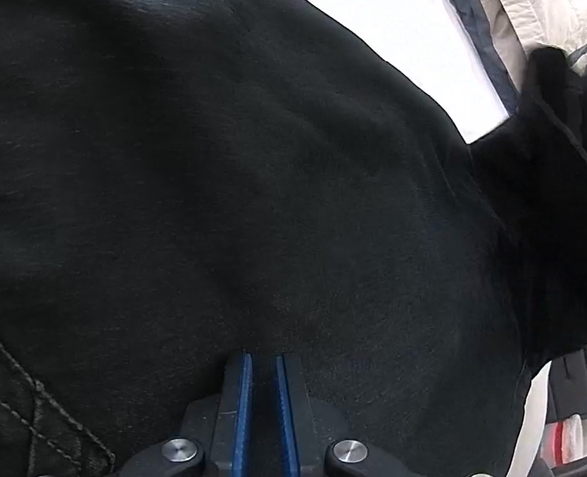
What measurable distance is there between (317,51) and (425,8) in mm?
580

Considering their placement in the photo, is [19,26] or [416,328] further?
[416,328]

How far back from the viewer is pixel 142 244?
104 millimetres

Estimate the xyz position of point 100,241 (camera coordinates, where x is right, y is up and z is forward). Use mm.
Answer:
(-45, 0, 95)

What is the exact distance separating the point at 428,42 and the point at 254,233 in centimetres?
50.6

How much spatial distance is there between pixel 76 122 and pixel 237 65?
0.208 feet

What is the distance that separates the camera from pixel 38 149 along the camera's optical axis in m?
0.09

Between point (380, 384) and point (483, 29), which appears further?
point (483, 29)

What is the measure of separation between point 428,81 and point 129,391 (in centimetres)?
43.8

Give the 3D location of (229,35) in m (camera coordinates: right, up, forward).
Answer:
(-0.021, 0.070, 0.139)

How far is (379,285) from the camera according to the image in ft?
0.56

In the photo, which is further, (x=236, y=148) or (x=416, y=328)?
(x=416, y=328)

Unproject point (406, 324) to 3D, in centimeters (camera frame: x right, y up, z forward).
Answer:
(4.8, -3.5, 17.6)

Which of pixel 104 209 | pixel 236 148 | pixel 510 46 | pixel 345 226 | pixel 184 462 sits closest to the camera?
pixel 184 462

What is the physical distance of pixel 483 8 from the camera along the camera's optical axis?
0.88m

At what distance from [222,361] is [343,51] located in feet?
0.51

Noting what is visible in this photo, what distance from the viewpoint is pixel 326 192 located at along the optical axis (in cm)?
16.5

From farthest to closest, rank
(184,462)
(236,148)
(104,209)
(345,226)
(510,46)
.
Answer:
(510,46) → (345,226) → (236,148) → (104,209) → (184,462)

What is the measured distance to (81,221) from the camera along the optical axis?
92mm

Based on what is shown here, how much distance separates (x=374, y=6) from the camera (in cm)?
40.3

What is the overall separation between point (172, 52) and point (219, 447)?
0.10 m

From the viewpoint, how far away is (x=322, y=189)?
0.533ft

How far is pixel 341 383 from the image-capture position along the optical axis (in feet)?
0.47
